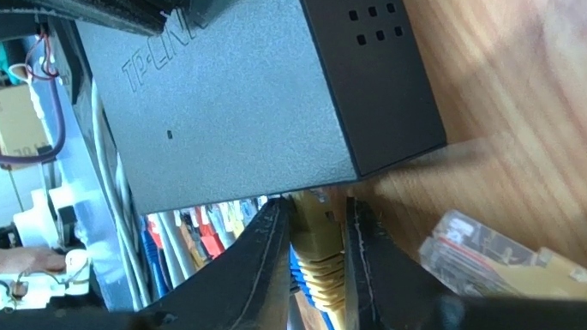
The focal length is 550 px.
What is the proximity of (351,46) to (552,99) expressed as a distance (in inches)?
1.49

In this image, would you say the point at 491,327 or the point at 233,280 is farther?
the point at 233,280

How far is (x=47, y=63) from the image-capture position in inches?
22.44

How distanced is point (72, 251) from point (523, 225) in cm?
96.2

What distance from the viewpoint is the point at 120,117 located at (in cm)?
21.2

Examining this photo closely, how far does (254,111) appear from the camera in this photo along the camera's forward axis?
12.9 cm

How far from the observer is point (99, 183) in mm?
566

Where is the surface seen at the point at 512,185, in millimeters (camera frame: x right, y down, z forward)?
(42, 4, 103)

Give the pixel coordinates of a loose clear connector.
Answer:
(477, 249)

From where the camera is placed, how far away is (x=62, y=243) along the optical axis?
3.276ft

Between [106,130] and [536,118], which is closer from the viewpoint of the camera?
[536,118]

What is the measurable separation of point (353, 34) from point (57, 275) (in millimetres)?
934

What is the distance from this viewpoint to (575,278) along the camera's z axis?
93mm

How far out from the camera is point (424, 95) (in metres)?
0.113

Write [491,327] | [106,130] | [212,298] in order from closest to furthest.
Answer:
[491,327] → [212,298] → [106,130]

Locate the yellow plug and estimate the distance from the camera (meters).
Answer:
(321, 260), 0.137 meters

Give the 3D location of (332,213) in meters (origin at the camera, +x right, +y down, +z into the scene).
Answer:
(0.010, 0.012, 0.143)

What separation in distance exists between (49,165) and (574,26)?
3.388 ft

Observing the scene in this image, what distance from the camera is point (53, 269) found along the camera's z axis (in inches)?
36.85
